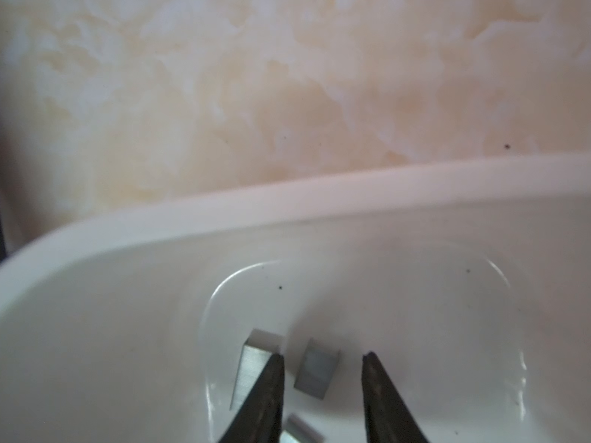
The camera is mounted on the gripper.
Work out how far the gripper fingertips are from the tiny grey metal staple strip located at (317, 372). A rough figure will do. about 0.01 m
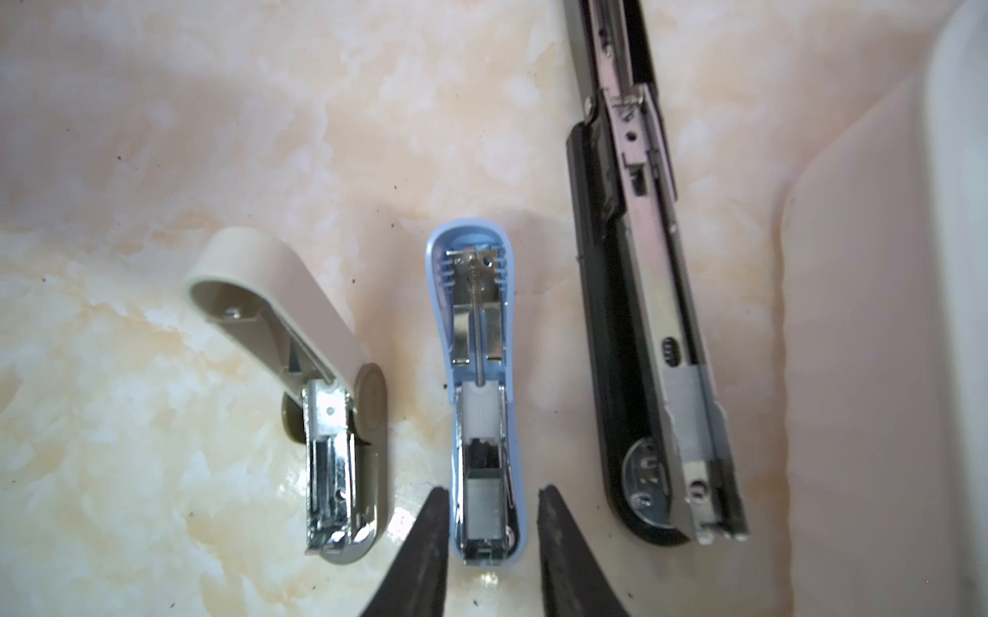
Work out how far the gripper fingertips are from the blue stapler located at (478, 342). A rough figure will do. about 0.05 m
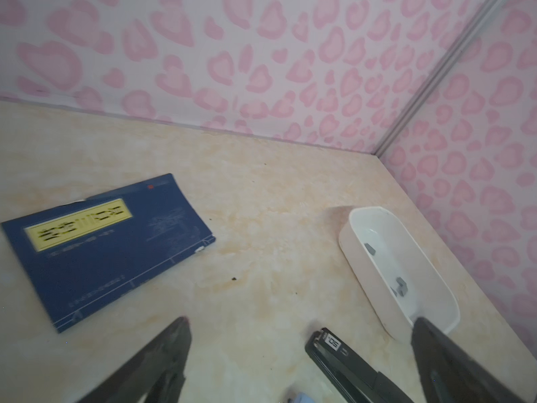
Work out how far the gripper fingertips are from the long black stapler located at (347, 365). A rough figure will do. about 0.25 m
